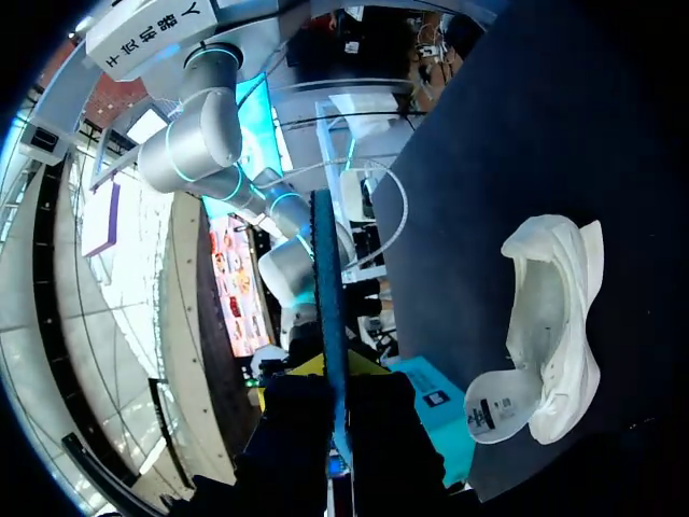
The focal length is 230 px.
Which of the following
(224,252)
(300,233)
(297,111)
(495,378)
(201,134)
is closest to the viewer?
(495,378)

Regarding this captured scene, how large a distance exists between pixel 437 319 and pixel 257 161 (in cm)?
147.3

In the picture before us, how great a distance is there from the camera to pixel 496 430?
0.127 meters

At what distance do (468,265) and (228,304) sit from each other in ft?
23.386

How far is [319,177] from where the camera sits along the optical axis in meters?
4.457

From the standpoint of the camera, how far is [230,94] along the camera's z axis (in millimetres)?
265

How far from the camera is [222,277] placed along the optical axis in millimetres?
6266

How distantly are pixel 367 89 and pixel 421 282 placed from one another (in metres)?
1.696

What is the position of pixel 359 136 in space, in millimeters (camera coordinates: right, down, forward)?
(159, -1240, 1970)

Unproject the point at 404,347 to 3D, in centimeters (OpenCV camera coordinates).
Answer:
(26.5, 36.0, 91.2)

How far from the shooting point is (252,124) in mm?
1262

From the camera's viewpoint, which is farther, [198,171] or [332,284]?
[198,171]

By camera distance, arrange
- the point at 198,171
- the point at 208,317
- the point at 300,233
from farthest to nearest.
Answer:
the point at 208,317 → the point at 300,233 → the point at 198,171

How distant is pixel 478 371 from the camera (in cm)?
38.0

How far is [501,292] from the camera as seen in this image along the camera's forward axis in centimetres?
30.5

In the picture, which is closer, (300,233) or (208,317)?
(300,233)

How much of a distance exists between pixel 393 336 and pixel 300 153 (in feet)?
10.965

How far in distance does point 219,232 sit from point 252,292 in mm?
2138

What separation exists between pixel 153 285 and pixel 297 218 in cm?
614.2

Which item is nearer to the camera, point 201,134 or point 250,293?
point 201,134

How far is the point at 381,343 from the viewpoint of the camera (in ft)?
7.102

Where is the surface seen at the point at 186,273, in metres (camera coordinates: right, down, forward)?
(-4.116, 0.245, 5.007)

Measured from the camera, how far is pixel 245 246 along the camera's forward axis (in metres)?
6.538
